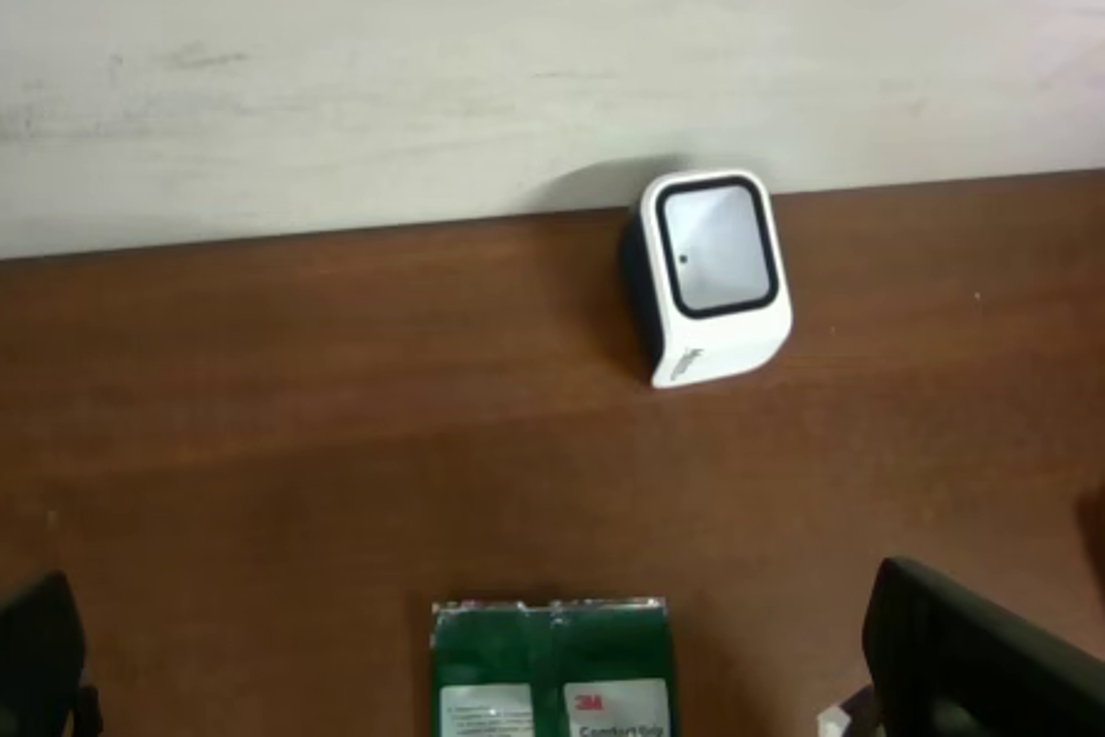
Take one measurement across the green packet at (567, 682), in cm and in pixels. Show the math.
True span ≈ 13.9 cm
Edges: (433, 682), (674, 682)
Span in pixels = 674 - 433 = 241 px
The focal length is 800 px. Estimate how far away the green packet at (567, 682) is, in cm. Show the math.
Distance from the camera = focal length · true span / span in pixels = 800 · 13.9 / 241 = 46.1 cm
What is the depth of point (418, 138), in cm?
47.7
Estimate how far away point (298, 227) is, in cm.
54.7
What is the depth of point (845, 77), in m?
0.49
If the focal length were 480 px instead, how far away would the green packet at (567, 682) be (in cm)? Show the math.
Distance from the camera = focal length · true span / span in pixels = 480 · 13.9 / 241 = 27.7 cm
